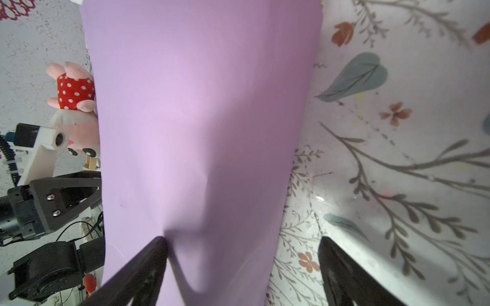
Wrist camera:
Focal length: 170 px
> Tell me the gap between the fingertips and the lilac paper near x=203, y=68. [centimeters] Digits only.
9
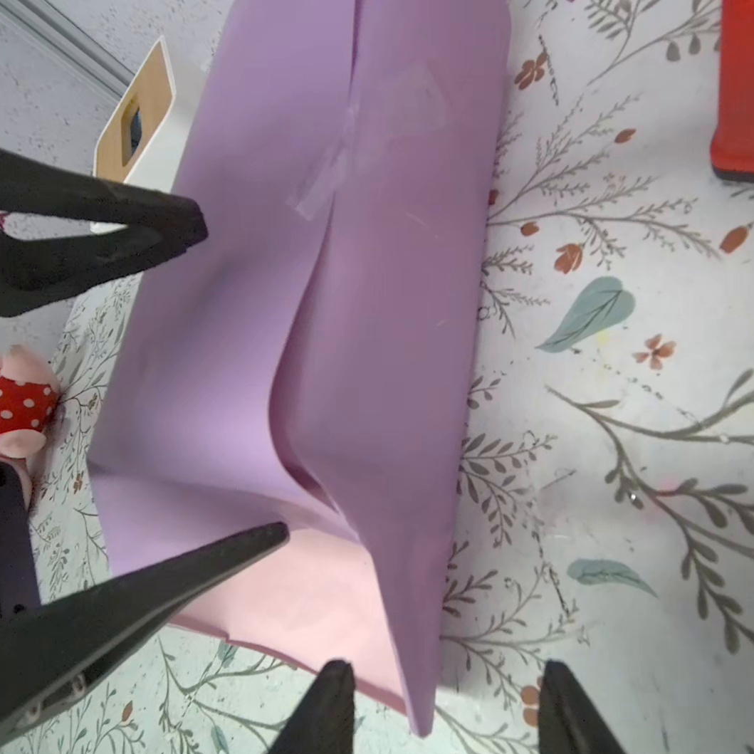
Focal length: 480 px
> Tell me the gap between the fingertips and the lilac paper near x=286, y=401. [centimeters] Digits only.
8
